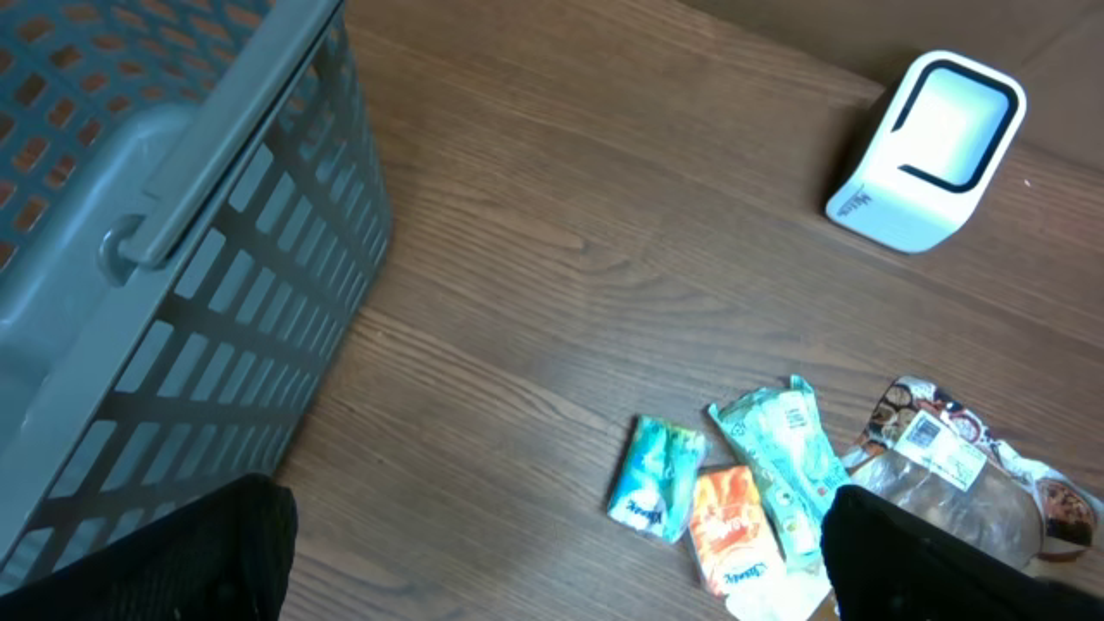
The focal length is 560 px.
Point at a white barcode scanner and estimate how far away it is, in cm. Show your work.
Position in the image: (906, 199)
Opposite edges: (876, 127), (987, 182)
Apparent size = √((987 − 876)² + (182 − 127)²) = 124 px
True size ≈ 8.9 cm
Distance = focal length × true size / apparent size = 560 × 8.9 / 124 = 40.2 cm
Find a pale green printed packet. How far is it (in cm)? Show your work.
Position in the image: (652, 492)
Opposite edges: (642, 531), (677, 427)
Apparent size = √((677 − 642)² + (531 − 427)²) = 110 px
True size ≈ 7.5 cm
Distance = focal length × true size / apparent size = 560 × 7.5 / 110 = 38.2 cm
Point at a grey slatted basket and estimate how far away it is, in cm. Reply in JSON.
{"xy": [197, 213], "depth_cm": 16.2}
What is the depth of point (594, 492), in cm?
40.9
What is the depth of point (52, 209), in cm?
40.2
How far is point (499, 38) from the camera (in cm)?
49.8
